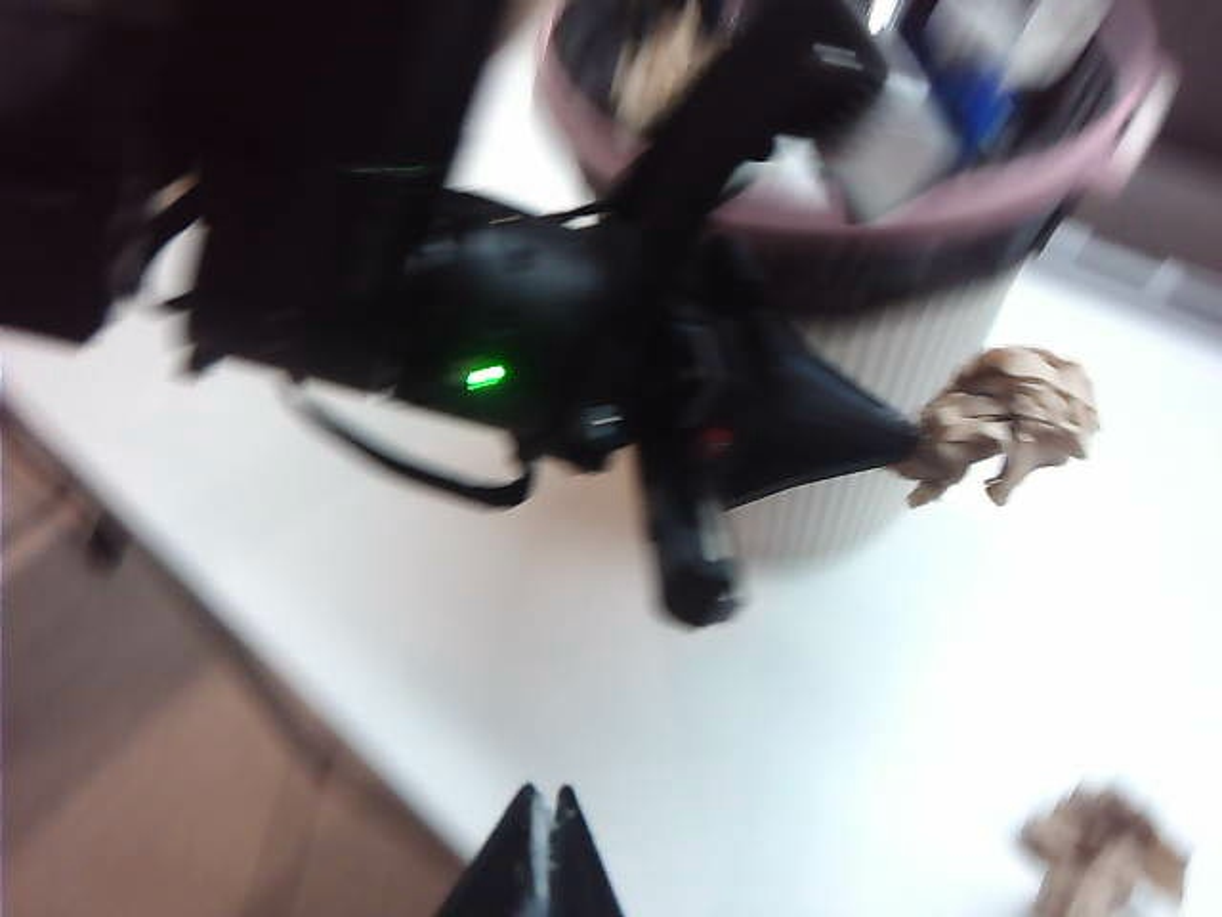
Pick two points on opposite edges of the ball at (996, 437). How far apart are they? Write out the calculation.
True size ≈ 4.0 cm
Edges: (959, 371), (1022, 483)
Apparent size = √((1022 − 959)² + (483 − 371)²) = 129 px
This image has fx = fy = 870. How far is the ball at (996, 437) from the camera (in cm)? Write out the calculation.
Distance = focal length × true size / apparent size = 870 × 4.0 / 129 = 27.0 cm
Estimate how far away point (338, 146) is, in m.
0.154
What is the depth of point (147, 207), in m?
0.164
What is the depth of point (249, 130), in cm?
15.1
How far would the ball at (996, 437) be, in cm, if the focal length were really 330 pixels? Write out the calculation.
Distance = focal length × true size / apparent size = 330 × 4.0 / 129 = 10.2 cm
